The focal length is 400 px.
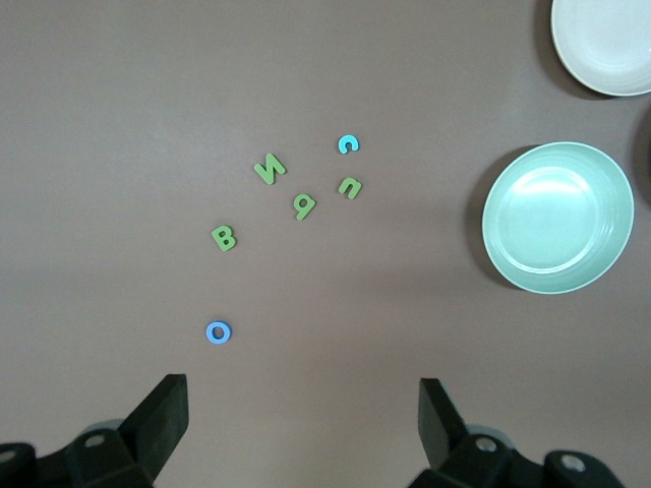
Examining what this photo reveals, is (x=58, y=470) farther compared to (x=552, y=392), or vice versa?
(x=552, y=392)

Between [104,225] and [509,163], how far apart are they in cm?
54.4

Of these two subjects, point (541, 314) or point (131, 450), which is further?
point (541, 314)

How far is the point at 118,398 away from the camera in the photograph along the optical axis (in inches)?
22.25

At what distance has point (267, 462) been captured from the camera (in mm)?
587

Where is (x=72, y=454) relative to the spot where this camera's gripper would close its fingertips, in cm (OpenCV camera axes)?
(-5.7, -0.8, -6.1)

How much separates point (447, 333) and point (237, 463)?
365 millimetres

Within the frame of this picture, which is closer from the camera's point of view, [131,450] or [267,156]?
[131,450]

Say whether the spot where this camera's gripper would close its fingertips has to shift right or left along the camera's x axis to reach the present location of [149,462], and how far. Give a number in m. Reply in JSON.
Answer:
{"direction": "left", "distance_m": 0.046}

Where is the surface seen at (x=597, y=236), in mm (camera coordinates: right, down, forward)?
(363, -16, 527)

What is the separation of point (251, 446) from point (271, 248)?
301 millimetres

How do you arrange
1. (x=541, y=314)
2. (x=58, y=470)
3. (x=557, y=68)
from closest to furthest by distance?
1. (x=58, y=470)
2. (x=557, y=68)
3. (x=541, y=314)

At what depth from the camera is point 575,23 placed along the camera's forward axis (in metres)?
0.487

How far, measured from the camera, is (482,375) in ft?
1.867

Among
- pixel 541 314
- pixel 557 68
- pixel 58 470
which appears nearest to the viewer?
pixel 58 470

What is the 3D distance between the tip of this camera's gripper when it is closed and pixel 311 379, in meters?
0.421

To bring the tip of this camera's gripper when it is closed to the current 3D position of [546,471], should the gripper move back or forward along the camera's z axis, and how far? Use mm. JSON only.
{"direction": "back", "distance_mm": 68}

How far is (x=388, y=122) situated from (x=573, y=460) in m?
0.464

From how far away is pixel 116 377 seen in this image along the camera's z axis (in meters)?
0.560

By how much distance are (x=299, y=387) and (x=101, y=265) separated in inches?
12.70

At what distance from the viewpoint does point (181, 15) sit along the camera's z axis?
0.482 meters

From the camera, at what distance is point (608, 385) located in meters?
0.576

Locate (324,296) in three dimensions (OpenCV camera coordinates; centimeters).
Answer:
(-0.5, 6.6, 54.5)

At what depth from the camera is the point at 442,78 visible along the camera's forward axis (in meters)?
0.499

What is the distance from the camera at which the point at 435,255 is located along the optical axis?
1.765 ft

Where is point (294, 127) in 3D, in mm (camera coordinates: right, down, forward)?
(-44, -155, 506)

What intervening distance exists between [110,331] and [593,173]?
68.7 cm
